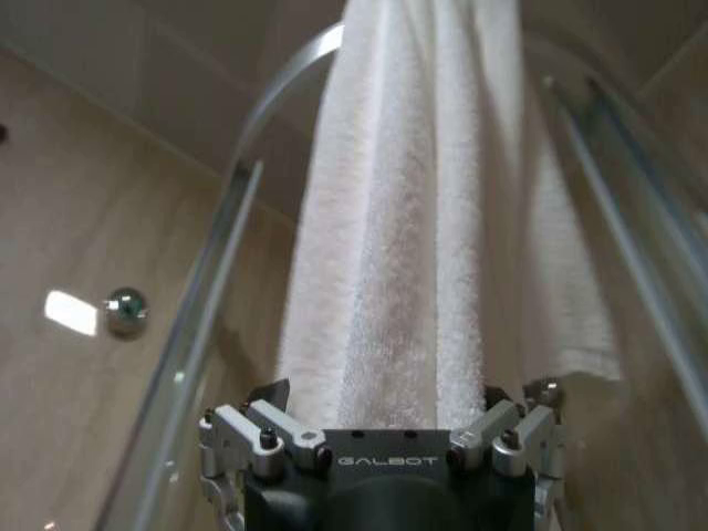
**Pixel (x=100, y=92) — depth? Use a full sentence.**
From the viewpoint of this photo, pixel (x=100, y=92) is 106.9 cm away.

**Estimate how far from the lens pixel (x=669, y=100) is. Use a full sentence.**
The depth of pixel (x=669, y=100) is 88.1 cm.

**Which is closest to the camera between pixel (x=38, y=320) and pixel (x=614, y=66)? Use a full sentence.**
Between pixel (x=38, y=320) and pixel (x=614, y=66), the one that comes first in depth is pixel (x=38, y=320).

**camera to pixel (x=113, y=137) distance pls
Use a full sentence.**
From the lens, pixel (x=113, y=137) is about 107.2 cm away.

